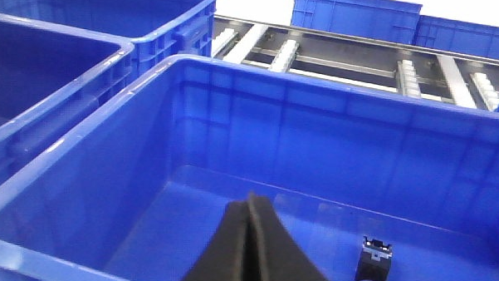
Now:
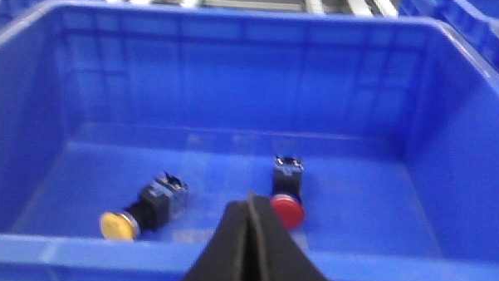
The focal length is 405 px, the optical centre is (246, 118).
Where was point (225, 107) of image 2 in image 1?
[315, 174]
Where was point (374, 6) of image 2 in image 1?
[472, 85]
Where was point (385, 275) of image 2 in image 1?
out of view
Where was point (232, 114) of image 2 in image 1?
[321, 181]
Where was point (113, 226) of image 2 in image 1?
hidden
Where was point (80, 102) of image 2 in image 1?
[181, 146]
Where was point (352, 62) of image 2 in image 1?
[457, 154]
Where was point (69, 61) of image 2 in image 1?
[181, 109]
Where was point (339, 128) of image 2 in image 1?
[431, 216]
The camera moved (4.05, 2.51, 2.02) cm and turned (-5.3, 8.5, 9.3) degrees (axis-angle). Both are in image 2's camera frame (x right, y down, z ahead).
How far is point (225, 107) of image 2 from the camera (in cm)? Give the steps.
Same point in image 1: (315, 174)
Lens distortion: small
Corrected for the turn = (315, 174) rotated by (5.3, -8.5, -9.3) degrees = (259, 129)
Parallax in x = 259 − 225 = 34 px
Pixels from centre = 259 − 246 = 13 px
Depth = (focal length × move right − pixels from centre × move ahead) / parallax = (405 × 4.05 − 13 × 2.02) / 34 = (1640.25 − 26.26) / 34 = 1613.99 / 34 = 47.5 cm
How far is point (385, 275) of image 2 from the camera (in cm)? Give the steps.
Same point in image 1: out of view, so can't triangulate
Depth ≈ 17.0 cm
